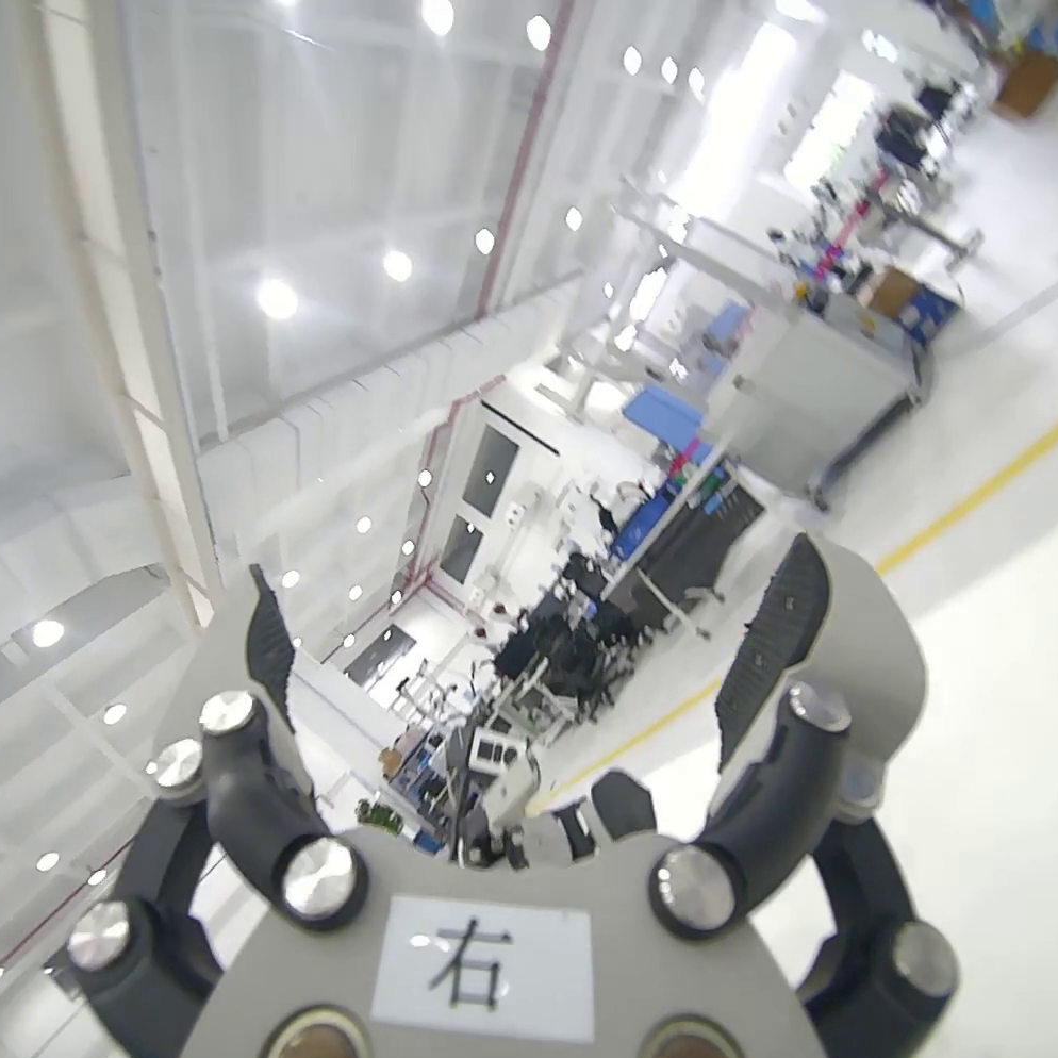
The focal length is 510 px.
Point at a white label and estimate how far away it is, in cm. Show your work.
Position in the image: (461, 965)
Endpoints: (381, 958), (593, 978)
Apparent size = sqrt((593 - 381)^2 + (978 - 958)^2) = 213 px
Physical size: about 2.4 cm
Depth = focal length * physical size / apparent size = 510 * 2.4 / 213 = 5.7 cm
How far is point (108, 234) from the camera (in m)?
2.226
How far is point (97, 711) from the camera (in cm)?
452.4
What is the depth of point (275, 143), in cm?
313.1
